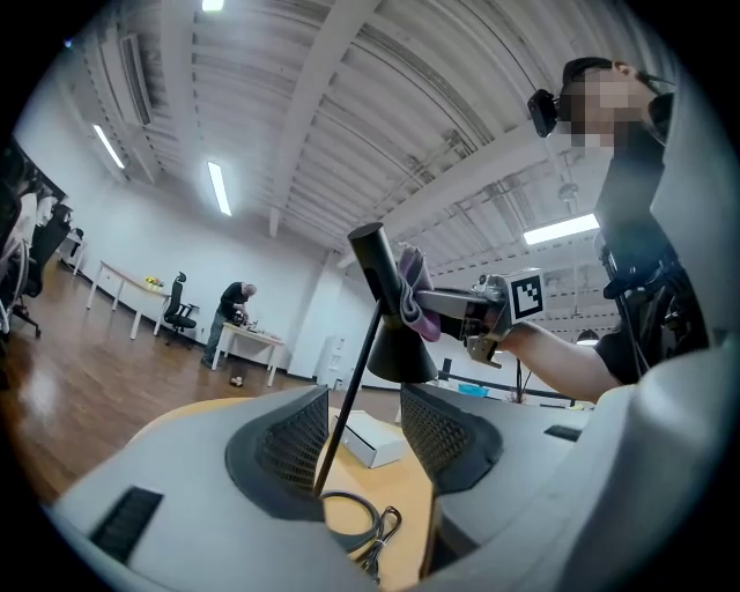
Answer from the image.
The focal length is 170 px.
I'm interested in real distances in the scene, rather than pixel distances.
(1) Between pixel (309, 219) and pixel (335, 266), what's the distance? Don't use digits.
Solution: one hundred seventeen centimetres
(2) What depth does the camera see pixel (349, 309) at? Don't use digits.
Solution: three hundred ninety-four centimetres
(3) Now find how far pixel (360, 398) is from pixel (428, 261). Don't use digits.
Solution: two hundred ninety-two centimetres
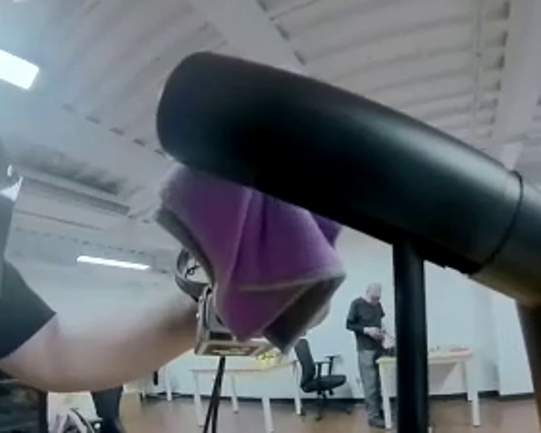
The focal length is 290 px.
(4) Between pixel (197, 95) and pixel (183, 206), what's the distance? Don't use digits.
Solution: five centimetres
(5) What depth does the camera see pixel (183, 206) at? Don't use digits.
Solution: thirteen centimetres
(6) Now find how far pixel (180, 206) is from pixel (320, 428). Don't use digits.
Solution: three hundred fifteen centimetres
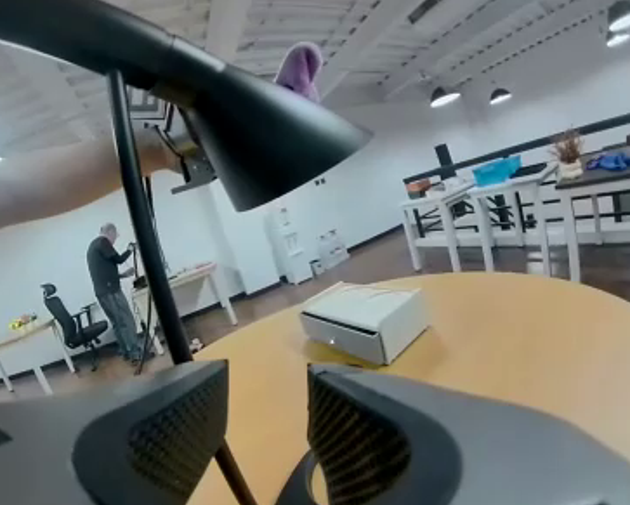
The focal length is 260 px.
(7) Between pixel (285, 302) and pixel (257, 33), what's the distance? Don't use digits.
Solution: two hundred ninety-one centimetres
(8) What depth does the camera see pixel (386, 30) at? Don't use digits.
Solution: two hundred twenty-six centimetres
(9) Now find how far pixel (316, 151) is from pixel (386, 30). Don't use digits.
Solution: three hundred twenty-three centimetres
